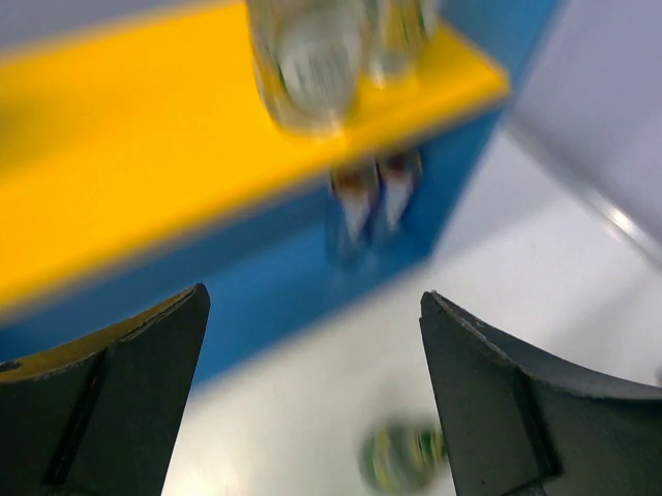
What's the camera's distance to the spot at (452,461) (cm)? Digits only.
Answer: 11.1
Camera-to-spot at (286,187) range (cm)? Digits only.
Answer: 24.9
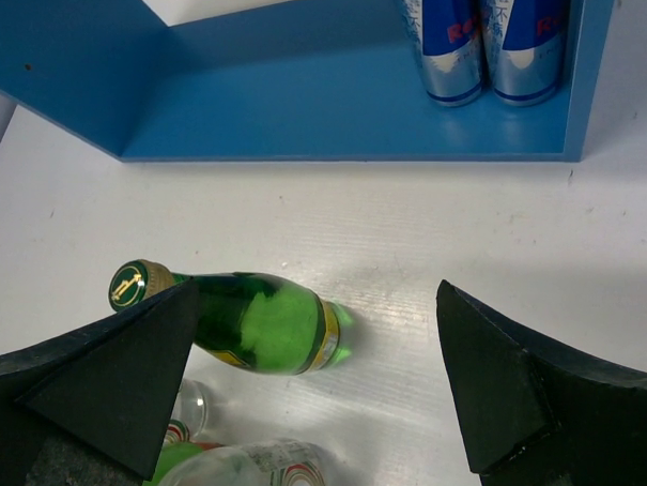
What's the camera's distance to the spot at (465,107) (cm)? Digits only.
Answer: 34.0
Camera-to-spot at (508,148) range (cm)? Digits only.
Answer: 31.5
